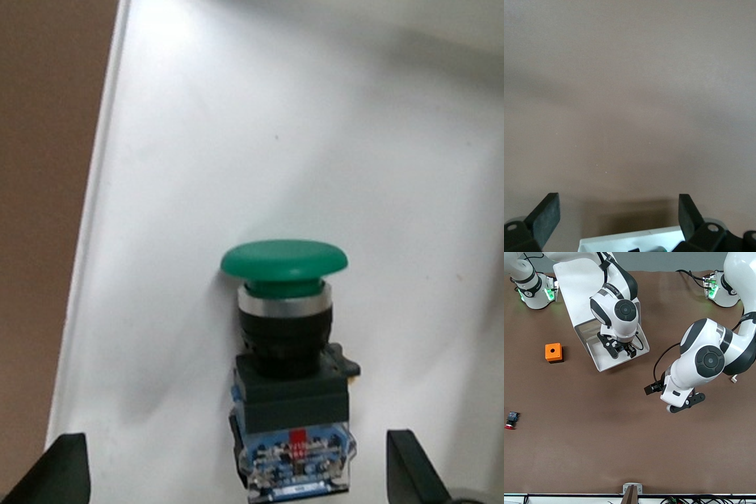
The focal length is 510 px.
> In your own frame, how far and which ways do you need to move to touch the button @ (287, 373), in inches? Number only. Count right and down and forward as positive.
(0.6, -1.1, -0.5)
